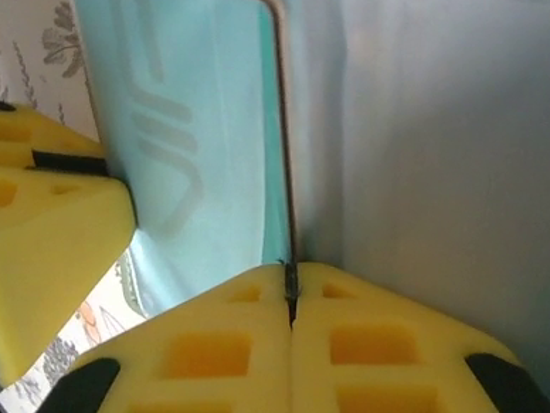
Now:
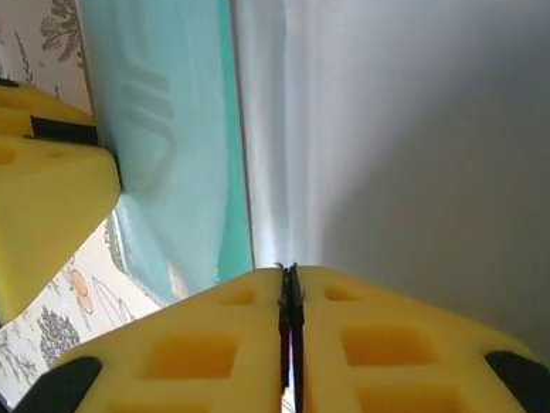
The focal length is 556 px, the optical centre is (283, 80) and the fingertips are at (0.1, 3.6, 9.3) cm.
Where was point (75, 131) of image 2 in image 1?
[82, 162]
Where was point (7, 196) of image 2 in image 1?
[6, 246]
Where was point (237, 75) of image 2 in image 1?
[281, 108]
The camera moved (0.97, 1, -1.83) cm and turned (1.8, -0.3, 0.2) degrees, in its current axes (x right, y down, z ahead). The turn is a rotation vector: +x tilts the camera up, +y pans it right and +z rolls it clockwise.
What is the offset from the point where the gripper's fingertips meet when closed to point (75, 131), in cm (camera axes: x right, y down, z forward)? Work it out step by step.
In image 1: (82, 162)
Lens distortion: small
Corrected for the turn = (82, 162) rotated by (-1.8, 0.3, -0.2) degrees = (85, 180)
Shift in y = 180 − 131 = 49 px
Pixels from centre = 180 − 80 = 100 px
Depth = (focal length × move down − pixels from centre × move ahead) / shift = (556 × 1 − 100 × (-1.83)) / 49 = (556 − (-183)) / 49 = 739 / 49 = 15.1 cm
Right of the camera = (x − centre x) × depth / focal length = (75 − 283) × 15.1 / 556 = -5.6 cm
Down from the camera = (y − centre y) × depth / focal length = (131 − 80) × 15.1 / 556 = 1.4 cm
Offset = (right, down, depth) − fingertips = (-5.6, 1.4, 15.1) − (0.1, 3.6, 9.3) = (-5.7, -2.2, 5.8) cm
Is that point where the fingertips would close? no
